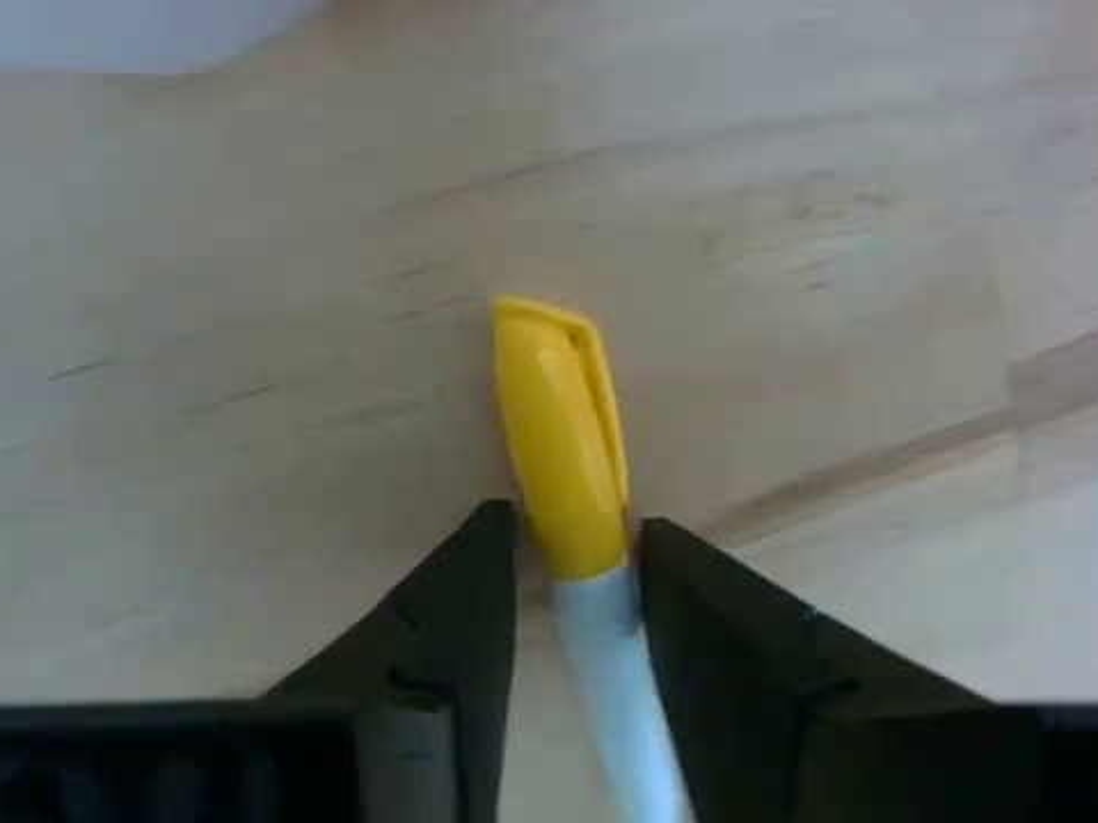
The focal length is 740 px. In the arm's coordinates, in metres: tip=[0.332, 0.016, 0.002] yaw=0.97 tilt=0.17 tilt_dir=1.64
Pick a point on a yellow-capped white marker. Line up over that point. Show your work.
Yellow-capped white marker: pixel (559, 435)
Going straight down, the gripper lands at: (580, 547)
Error right in the image ≈ -0.006 m
Error up in the image ≈ 0.021 m
Image right, in the arm's axes = (cos(yaw), sin(yaw)) = (cos(0.97), sin(0.97)) = (0.565, 0.825)
Image up, in the arm's axes = (-sin(yaw), cos(yaw)) = (-0.825, 0.565)
Move = error right · image right + error up · image up = -0.006 · (0.565, 0.825) + 0.021 · (-0.825, 0.565) = (-0.021, 0.007) m
Target = tip + move = (0.332, 0.016) + (-0.021, 0.007) = (0.311, 0.023) m
Distance to move = √((-0.021)² + 0.007²) = 0.022 m
Lined up before the move (within 0.02 m)? 0.022 ≥ 0.02, so no
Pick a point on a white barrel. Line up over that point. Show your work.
White barrel: pixel (614, 664)
Going straight down, the gripper lands at: (580, 547)
Error right in the image ≈ 0.003 m
Error up in the image ≈ -0.013 m
Image right, in the arm's axes = (cos(yaw), sin(yaw)) = (cos(0.97), sin(0.97)) = (0.565, 0.825)
Image up, in the arm's axes = (-sin(yaw), cos(yaw)) = (-0.825, 0.565)
Move = error right · image right + error up · image up = 0.003 · (0.565, 0.825) + (-0.013) · (-0.825, 0.565) = (0.012, -0.005) m
Target = tip + move = (0.332, 0.016) + (0.012, -0.005) = (0.344, 0.011) m
Distance to move = √(0.012² + (-0.005)²) = 0.013 m
Lined up before the move (within 0.02 m)? 0.013 < 0.02, so yes
